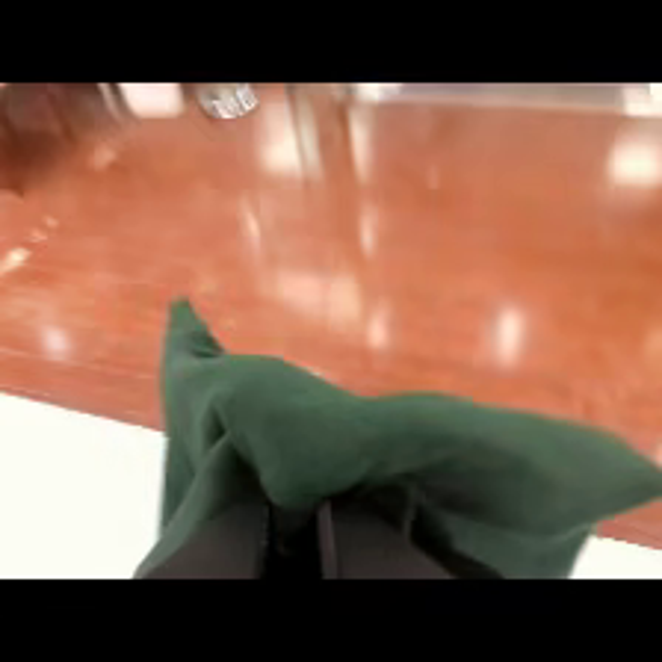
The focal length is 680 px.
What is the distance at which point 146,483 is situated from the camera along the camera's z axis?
2.479 feet

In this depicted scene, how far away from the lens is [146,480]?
29.87 inches

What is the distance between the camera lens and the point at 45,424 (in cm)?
82.9

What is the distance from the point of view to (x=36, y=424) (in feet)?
2.727
